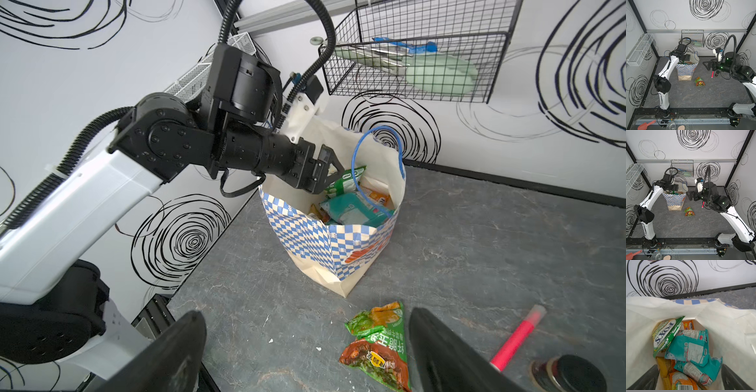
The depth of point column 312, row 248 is 0.428 metres.
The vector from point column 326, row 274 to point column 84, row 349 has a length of 0.375 metres.
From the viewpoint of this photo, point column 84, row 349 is 0.278 metres away.
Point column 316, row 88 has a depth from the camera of 0.312 metres.
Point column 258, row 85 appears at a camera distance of 0.234 metres.
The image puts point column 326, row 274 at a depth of 0.462 metres.
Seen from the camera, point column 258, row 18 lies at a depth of 0.604 metres.
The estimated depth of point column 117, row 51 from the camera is 0.508 metres.
